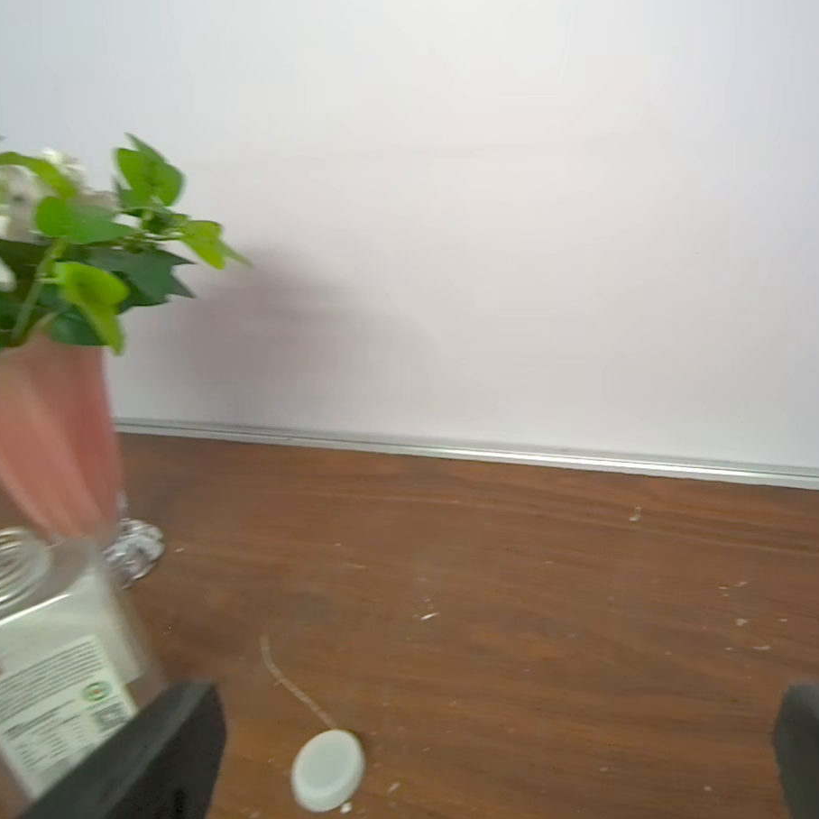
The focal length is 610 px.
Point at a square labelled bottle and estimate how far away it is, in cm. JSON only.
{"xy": [35, 664], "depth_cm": 32.7}
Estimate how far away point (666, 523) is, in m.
0.523
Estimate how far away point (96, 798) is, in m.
0.067
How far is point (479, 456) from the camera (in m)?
0.648
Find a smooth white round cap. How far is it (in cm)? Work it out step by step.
Position in the image: (329, 765)
Edges: (303, 746), (351, 795)
Size in pixels = sqrt((351 - 303)**2 + (795 - 746)**2) = 69 px
Real size ~ 4.2 cm
Distance from the camera = focal length * real size / size in pixels = 610 * 4.2 / 69 = 37.1 cm
